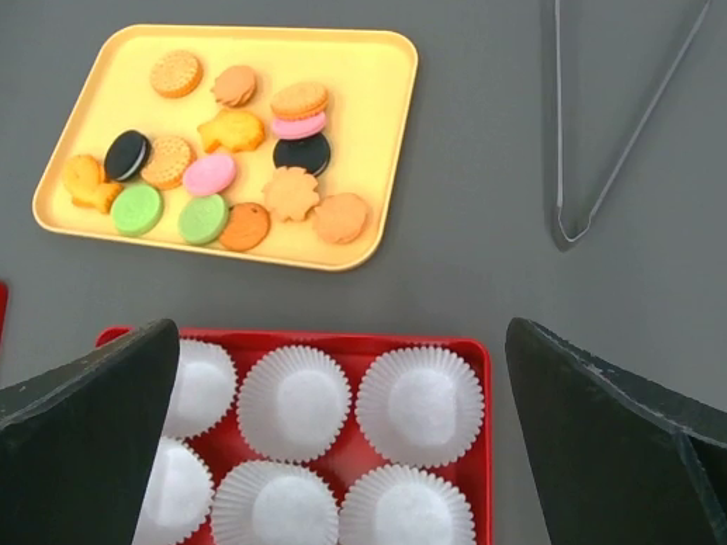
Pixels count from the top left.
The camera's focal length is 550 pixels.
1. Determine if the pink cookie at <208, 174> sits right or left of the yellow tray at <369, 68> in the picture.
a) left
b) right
a) left
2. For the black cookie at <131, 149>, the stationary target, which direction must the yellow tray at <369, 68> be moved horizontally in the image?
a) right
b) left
b) left
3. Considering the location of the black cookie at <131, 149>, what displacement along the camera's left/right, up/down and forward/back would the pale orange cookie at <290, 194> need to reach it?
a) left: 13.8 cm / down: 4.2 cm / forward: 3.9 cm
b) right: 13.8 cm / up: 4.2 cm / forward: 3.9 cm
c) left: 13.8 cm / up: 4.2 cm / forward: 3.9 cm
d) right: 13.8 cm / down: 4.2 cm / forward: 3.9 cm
c) left: 13.8 cm / up: 4.2 cm / forward: 3.9 cm
